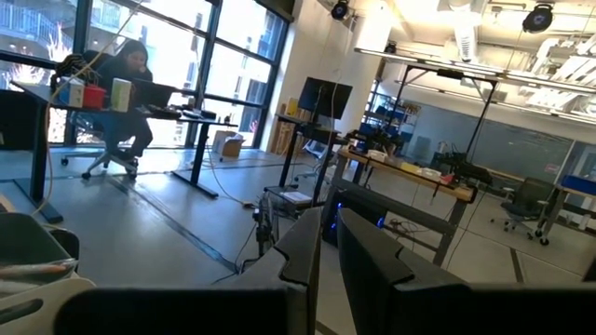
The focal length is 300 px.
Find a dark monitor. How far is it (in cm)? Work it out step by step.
Position in the image: (323, 98)
Edges: (301, 93), (344, 108)
Size in the image = √((344 − 301)² + (108 − 93)²) = 46 px
Physical size ≈ 50.2 cm
Distance from the camera = focal length × physical size ÷ size in the image = 300 × 50.2 ÷ 46 = 327.4 cm
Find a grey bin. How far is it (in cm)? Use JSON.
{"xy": [30, 247], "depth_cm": 44.1}
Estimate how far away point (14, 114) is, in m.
2.63
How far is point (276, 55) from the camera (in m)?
5.19
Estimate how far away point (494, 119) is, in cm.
469.1
